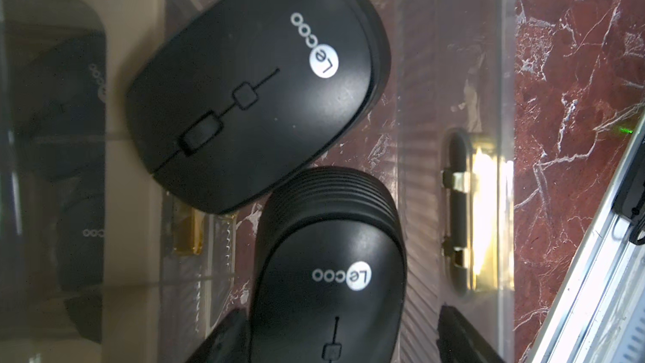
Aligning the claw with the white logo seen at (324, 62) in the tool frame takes 0 inches left and 3 inches up.
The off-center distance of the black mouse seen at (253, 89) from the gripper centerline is 1 inch left.
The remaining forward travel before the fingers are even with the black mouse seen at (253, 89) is 1 inch.
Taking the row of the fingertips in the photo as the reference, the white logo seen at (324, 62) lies above it.
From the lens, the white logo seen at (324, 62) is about 4 inches away.
